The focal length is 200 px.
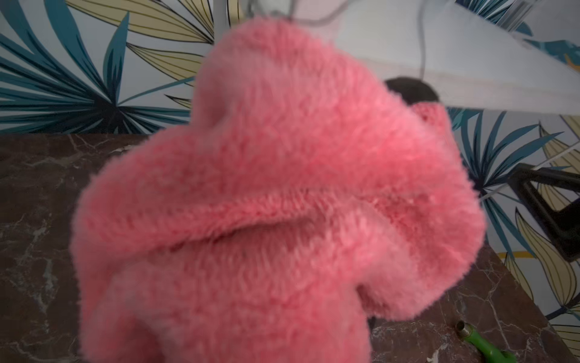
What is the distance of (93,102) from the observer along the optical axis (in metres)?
0.39

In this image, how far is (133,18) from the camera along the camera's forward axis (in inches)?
12.40

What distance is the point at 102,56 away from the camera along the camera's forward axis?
1.110ft

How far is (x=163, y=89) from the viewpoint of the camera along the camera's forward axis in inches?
15.97

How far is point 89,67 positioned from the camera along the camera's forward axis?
34.3 cm

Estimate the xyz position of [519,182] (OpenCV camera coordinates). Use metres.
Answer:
(0.228, 0.001, 0.201)

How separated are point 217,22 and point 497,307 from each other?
0.78 m

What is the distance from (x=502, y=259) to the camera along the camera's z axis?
0.57 meters

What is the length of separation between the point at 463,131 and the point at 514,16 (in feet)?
0.89

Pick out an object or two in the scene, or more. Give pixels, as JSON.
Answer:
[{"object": "cloth", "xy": [276, 200]}]

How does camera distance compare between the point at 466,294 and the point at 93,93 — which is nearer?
the point at 93,93

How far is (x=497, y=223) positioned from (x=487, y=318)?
28.9 cm

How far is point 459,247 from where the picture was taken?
0.07 m

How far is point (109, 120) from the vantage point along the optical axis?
1.374ft

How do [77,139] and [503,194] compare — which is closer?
[77,139]

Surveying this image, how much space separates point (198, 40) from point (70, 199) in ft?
1.09

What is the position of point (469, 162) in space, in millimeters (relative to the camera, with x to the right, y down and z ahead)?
(559, -53, 629)

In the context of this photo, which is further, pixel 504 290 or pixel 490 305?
pixel 504 290
